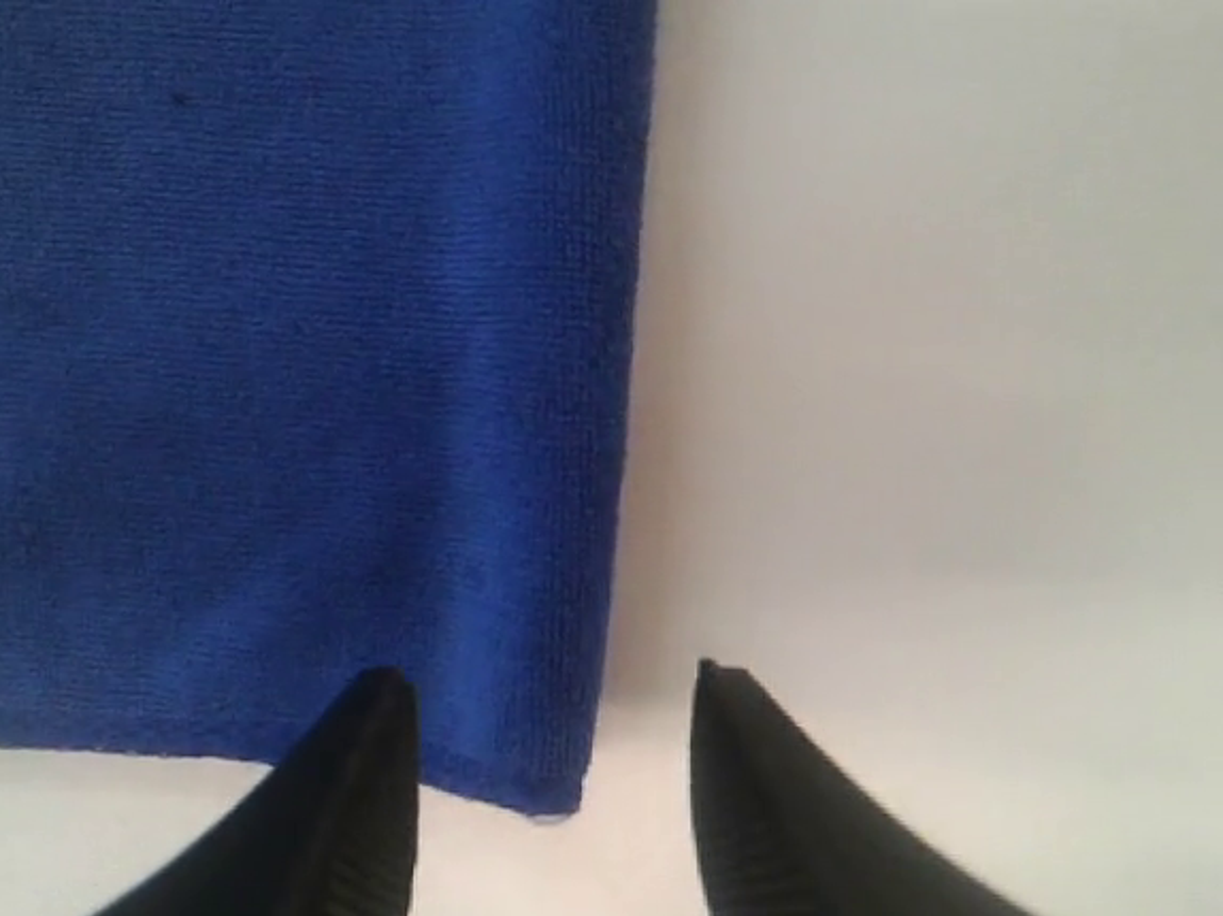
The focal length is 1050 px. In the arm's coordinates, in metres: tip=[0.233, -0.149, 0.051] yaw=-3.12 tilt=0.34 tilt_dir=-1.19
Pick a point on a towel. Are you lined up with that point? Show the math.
Towel: at (243, 363)
Spot straight below the gripper: (567, 698)
Error right in the image ≈ -0.047 m
Error up in the image ≈ 0.045 m
Image right, in the arm's axes = (cos(yaw), sin(yaw)) = (cos(-3.12), sin(-3.12)) = (-1.000, -0.022)
Image up, in the arm's axes = (-sin(yaw), cos(yaw)) = (0.022, -1.000)
Move = error right × image right + error up × image up = -0.047 × (-1.000, -0.022) + 0.045 × (0.022, -1.000) = (0.048, -0.044) m
Goal = tip + move = (0.233, -0.149) + (0.048, -0.044) = (0.281, -0.193) m
Distance to move = √(0.048² + (-0.044)²) = 0.065 m
Lined up (within 0.02 m)? 0.065 ≥ 0.02, so no
